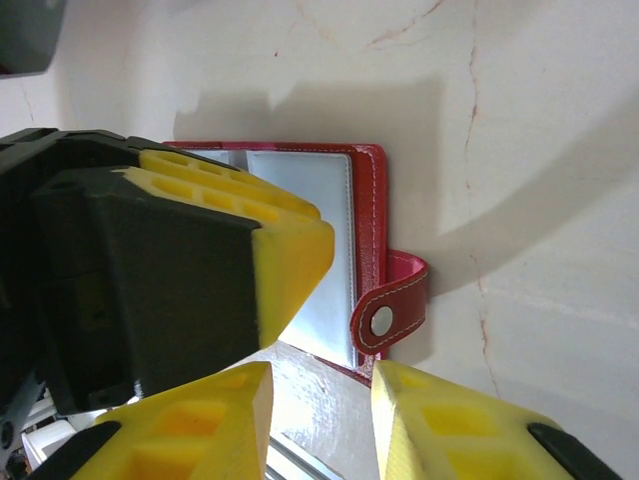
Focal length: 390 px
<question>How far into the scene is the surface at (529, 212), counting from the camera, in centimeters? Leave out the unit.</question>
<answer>11.7</answer>
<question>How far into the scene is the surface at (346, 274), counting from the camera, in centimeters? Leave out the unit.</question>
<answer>16.2</answer>
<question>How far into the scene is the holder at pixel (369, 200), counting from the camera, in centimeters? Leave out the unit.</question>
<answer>14.6</answer>
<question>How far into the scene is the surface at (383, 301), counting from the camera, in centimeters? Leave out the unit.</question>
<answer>12.6</answer>
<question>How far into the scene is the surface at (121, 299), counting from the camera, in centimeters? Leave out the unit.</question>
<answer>8.8</answer>
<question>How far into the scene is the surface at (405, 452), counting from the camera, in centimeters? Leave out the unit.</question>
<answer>6.1</answer>
